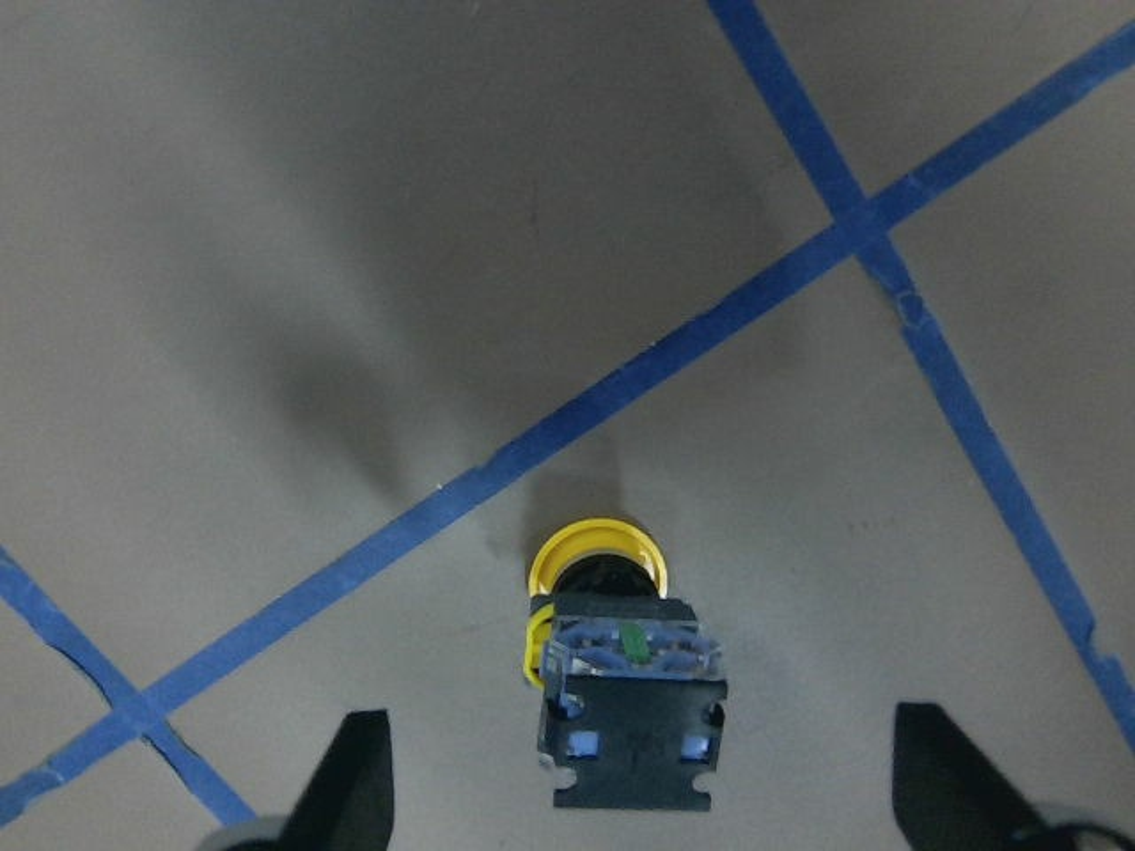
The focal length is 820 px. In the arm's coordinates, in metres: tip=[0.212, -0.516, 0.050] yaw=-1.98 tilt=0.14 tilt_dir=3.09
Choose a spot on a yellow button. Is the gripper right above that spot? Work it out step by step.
Yellow button: pixel (621, 665)
Where the gripper would land: (633, 713)
Gap right in the image ≈ -0.002 m
Gap up in the image ≈ 0.009 m
Image right, in the arm's axes = (cos(yaw), sin(yaw)) = (cos(-1.98), sin(-1.98)) = (-0.398, -0.917)
Image up, in the arm's axes = (-sin(yaw), cos(yaw)) = (0.917, -0.398)
Move = gap right · image right + gap up · image up = -0.002 · (-0.398, -0.917) + 0.009 · (0.917, -0.398) = (0.009, -0.002) m
New position = tip + move = (0.212, -0.516) + (0.009, -0.002) = (0.221, -0.518) m
Length of the move = √(0.009² + (-0.002)²) = 0.009 m
Lined up (within 0.02 m)? 0.009 < 0.02, so yes
